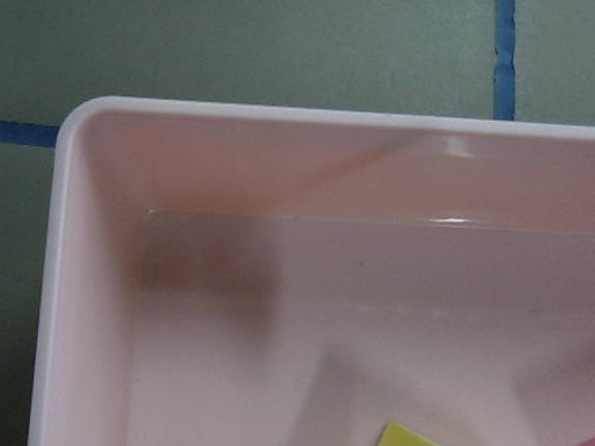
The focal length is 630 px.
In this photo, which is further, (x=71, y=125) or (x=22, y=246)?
(x=22, y=246)

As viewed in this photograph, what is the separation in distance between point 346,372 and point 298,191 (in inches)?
3.20

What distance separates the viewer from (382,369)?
27.1cm

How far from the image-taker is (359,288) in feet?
0.91

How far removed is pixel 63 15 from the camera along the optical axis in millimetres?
287

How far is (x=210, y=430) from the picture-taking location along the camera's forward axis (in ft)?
0.85

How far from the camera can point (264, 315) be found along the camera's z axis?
0.884 feet

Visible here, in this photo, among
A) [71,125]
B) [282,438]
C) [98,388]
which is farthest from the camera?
[282,438]

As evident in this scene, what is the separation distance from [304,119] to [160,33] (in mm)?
140

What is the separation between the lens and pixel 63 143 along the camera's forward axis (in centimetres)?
17.5

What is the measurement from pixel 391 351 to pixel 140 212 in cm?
12.3

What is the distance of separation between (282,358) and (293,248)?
0.156ft

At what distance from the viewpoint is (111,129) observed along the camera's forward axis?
7.35 inches

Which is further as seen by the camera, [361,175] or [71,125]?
[361,175]

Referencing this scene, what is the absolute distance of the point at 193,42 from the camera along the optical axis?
0.957ft

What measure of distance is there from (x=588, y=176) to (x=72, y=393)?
18.2 centimetres

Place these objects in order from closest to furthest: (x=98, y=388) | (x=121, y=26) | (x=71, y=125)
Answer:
(x=71, y=125) → (x=98, y=388) → (x=121, y=26)

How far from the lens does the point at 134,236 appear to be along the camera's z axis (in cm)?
25.5

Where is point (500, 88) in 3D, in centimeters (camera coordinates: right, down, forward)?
(9.4, -6.2, 30.4)

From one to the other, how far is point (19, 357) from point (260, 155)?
0.14 metres

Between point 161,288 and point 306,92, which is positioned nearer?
point 161,288

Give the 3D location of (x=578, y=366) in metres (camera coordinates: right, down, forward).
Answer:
(0.121, 0.062, 0.281)

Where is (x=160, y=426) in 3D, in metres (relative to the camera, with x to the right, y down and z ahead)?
(-0.057, 0.085, 0.256)
